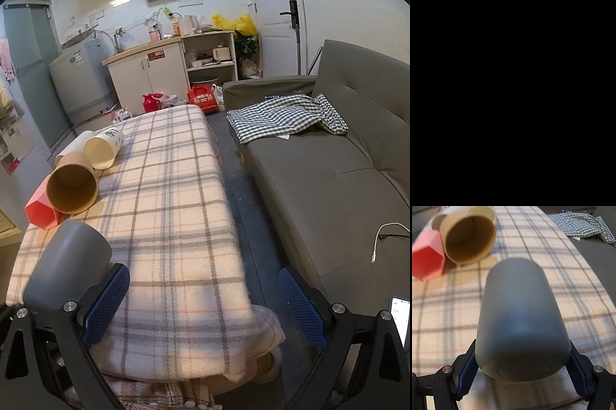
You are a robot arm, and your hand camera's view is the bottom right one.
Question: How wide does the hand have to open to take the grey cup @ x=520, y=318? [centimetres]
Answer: 6.0

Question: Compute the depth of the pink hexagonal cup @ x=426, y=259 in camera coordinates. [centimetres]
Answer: 16.8

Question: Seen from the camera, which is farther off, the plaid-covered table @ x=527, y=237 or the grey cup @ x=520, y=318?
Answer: plaid-covered table

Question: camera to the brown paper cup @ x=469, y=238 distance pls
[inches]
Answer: 9.9

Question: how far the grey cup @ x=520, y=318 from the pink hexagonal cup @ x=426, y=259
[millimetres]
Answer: 186

